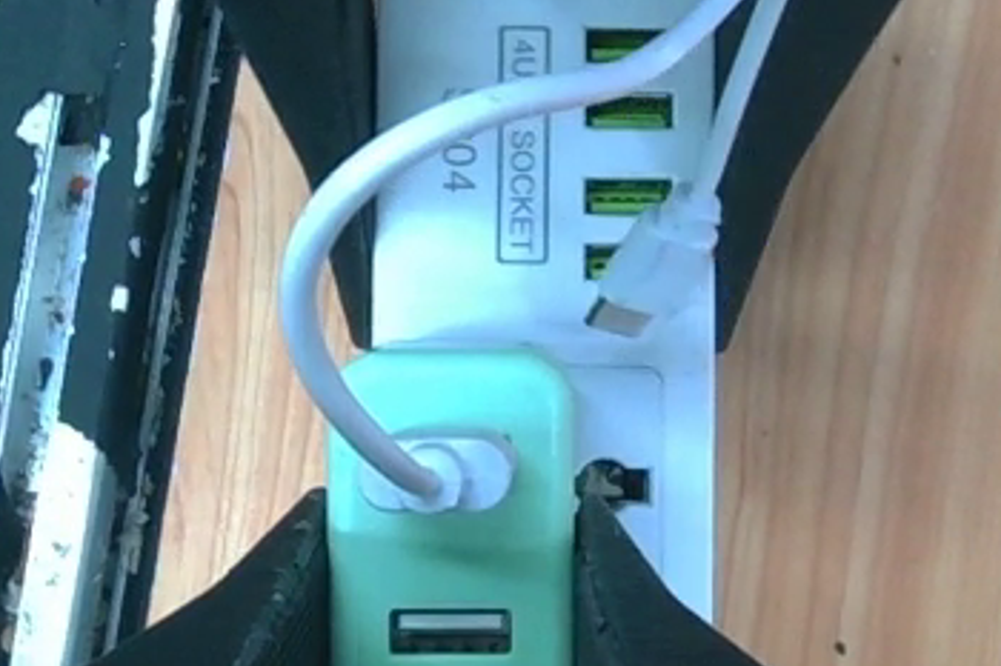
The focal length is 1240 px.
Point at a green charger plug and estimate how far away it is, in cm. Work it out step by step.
Pixel: (453, 578)
Endpoints: (330, 540), (573, 540)
Size in pixels = 573 − 330 = 243 px
Actual size ≈ 2.5 cm
Distance from the camera = focal length × actual size ÷ size in pixels = 1240 × 2.5 ÷ 243 = 12.8 cm
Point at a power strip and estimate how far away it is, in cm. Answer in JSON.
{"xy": [504, 12], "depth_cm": 17.5}
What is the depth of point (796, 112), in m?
0.154
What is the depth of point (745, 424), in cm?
20.4
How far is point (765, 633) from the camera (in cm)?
20.2
